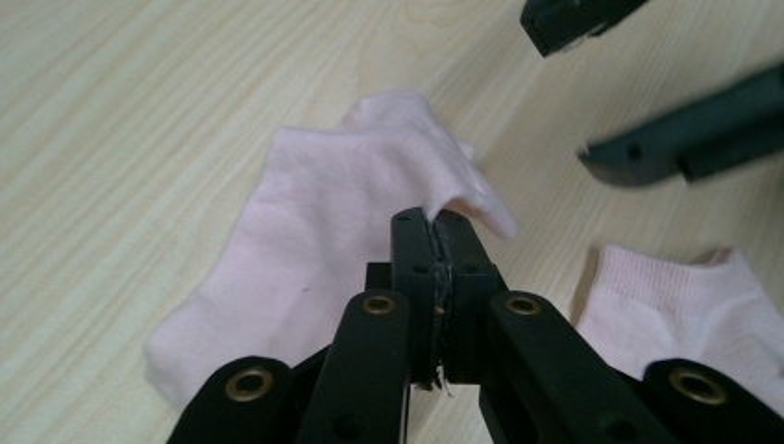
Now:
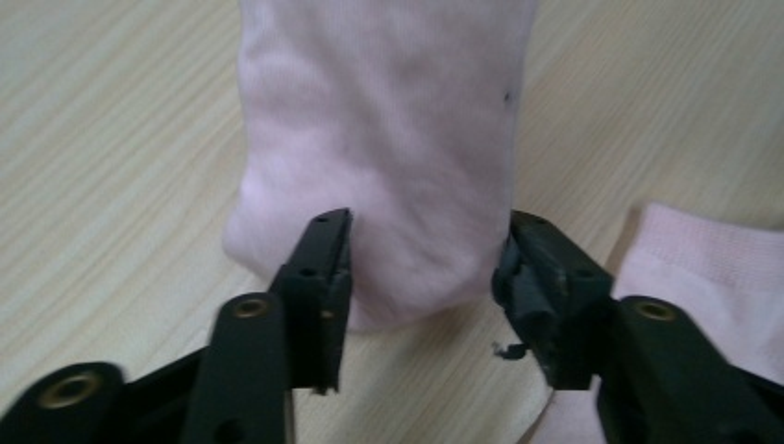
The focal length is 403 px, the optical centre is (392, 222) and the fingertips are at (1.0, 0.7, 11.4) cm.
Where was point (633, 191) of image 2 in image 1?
[590, 231]
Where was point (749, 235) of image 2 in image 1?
[684, 270]
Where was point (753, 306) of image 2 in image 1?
[689, 328]
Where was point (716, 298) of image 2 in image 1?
[662, 324]
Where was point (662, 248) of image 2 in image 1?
[619, 284]
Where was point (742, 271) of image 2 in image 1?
[680, 300]
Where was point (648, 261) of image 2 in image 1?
[608, 296]
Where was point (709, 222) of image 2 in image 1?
[654, 260]
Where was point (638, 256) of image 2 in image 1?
[601, 291]
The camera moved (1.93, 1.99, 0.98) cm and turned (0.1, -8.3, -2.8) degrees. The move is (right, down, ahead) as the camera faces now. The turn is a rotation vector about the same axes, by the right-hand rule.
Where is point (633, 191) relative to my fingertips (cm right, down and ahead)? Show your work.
Match in image 1: (590, 231)
Lens distortion: small
Without the rotation = (590, 231) rotated by (-0.1, 8.3, 2.8) degrees = (668, 245)
Disparity in y = 245 - 191 = 54 px
Pixels from centre = 245 - 222 = 23 px
Depth = (focal length × move down - pixels from centre × move ahead) / disparity = (403 × 1.99 - 23 × 0.98) / 54 = (801.97 - 22.54) / 54 = 779.43 / 54 = 14.4 cm
Right of the camera = (x - centre x) × depth / focal length = (633 - 392) × 14.4 / 403 = 8.6 cm
Down from the camera = (y - centre y) × depth / focal length = (191 - 222) × 14.4 / 403 = -1.1 cm
Offset = (right, down, depth) - fingertips = (8.6, -1.1, 14.4) - (1.0, 0.7, 11.4) = (7.6, -1.8, 3.0) cm
If I closed now, would that point be between the fingertips? no
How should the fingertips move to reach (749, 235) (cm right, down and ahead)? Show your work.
Match in image 1: (684, 270)
Lens distortion: small
Without the rotation = (684, 270) rotated by (-0.1, 8.3, 2.8) degrees = (781, 295)
Disparity in y = 295 - 235 = 60 px
Pixels from centre = 295 - 222 = 73 px
Depth = (focal length × move down - pixels from centre × move ahead) / disparity = (403 × 1.99 - 73 × 0.98) / 60 = (801.97 - 71.54) / 60 = 730.43 / 60 = 12.2 cm
Right of the camera ≈ 11.0 cm
Down from the camera ≈ 0.4 cm
Offset = (right, down, depth) - fingertips = (11.0, 0.4, 12.2) - (1.0, 0.7, 11.4) = (10.0, -0.3, 0.8) cm
If I closed now, would that point be between the fingertips? no
